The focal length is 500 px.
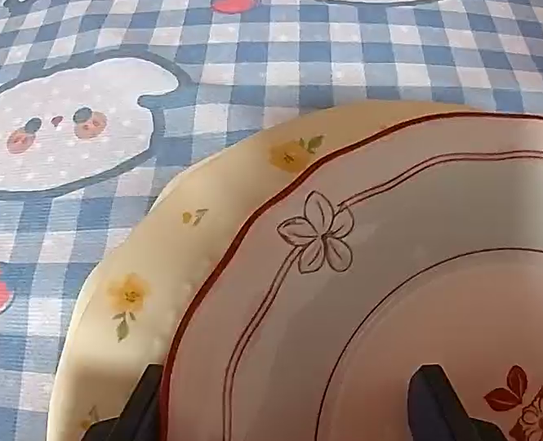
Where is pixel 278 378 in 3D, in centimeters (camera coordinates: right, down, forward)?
(0.1, 3.7, 11.5)

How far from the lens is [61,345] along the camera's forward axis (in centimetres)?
17.2

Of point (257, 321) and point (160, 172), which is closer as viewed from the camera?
point (257, 321)

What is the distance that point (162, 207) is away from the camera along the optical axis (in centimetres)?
14.7

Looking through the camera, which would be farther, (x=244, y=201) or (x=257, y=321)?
(x=244, y=201)

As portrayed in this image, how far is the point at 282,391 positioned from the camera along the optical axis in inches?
4.49

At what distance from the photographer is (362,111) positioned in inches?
6.10

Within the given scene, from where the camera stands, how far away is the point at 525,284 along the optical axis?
0.132m

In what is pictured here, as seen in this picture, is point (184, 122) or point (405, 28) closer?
point (184, 122)

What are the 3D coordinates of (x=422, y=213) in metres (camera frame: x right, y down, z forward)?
(0.041, -0.002, 0.131)

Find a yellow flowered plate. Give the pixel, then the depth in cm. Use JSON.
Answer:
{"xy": [140, 295], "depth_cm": 13.3}

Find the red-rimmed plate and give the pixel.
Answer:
(459, 368)

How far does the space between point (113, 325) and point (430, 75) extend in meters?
0.177

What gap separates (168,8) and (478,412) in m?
0.240

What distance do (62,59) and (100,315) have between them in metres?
0.168

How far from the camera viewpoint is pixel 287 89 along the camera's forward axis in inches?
8.64

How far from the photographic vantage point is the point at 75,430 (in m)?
0.118

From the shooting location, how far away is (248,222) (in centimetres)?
12.3

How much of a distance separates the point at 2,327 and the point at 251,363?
121 mm
